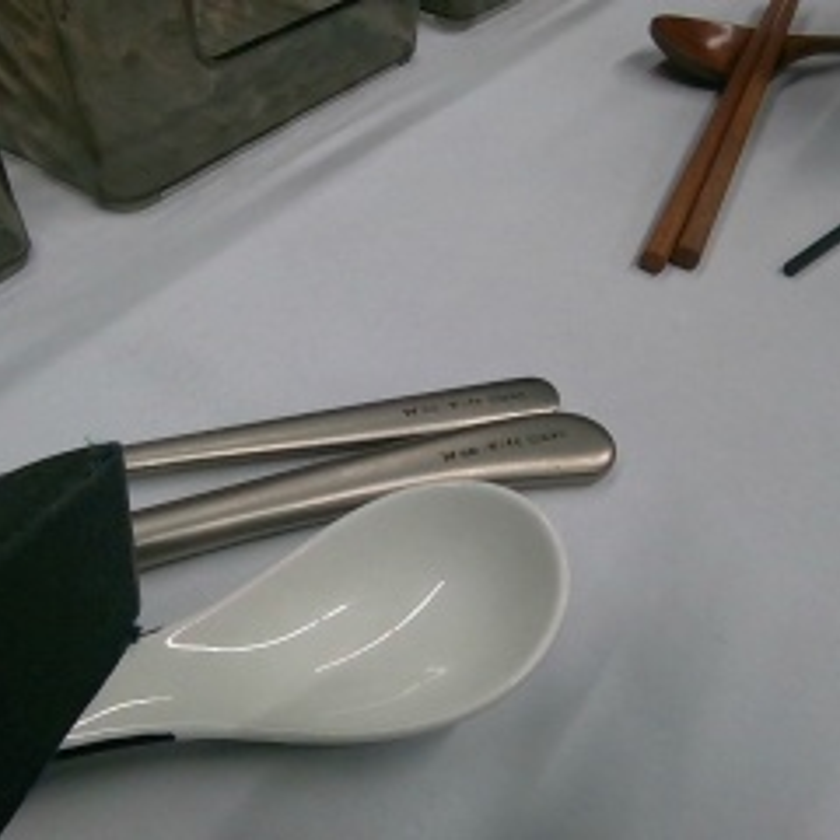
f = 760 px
> Working up from the photo's lower edge, would the wooden spoon @ (698, 43) be met sooner than the white ceramic spoon @ (379, 638)?
No
> If the camera image were flipped horizontally, on which side of the wooden spoon @ (698, 43) would the white ceramic spoon @ (379, 638) appear, right or left?
Right
> Of the two upright gridlines in a rule-of-thirds overlay, which one, right or left, is closer to the wooden spoon @ (698, 43)?
Right
> Does the wooden spoon @ (698, 43) fail to be farther from the lens than the white ceramic spoon @ (379, 638)?
No
> A caption banner slides in from one edge of the photo. From which edge, top or bottom, must it come to cover the white ceramic spoon @ (379, 638) before the wooden spoon @ (698, 43)?
Bottom
